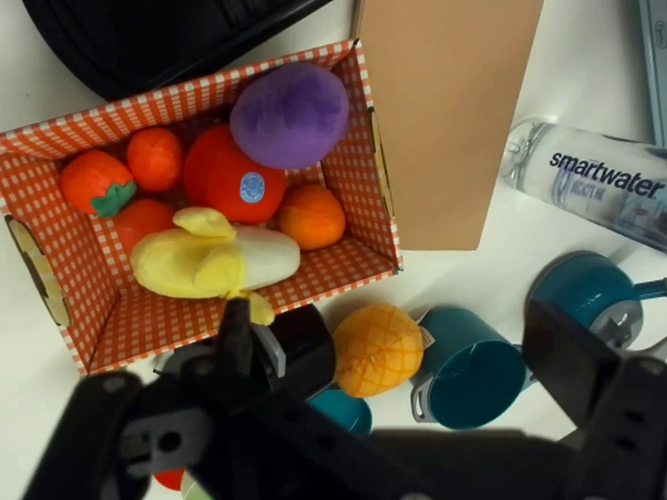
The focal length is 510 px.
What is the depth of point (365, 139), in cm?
38.2
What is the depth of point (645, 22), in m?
0.475
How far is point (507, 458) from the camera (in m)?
0.090
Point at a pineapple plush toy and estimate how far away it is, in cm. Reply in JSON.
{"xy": [379, 341], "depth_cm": 48.8}
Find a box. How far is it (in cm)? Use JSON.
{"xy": [122, 323], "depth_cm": 42.1}
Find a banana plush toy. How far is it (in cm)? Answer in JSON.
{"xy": [209, 259], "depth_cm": 36.0}
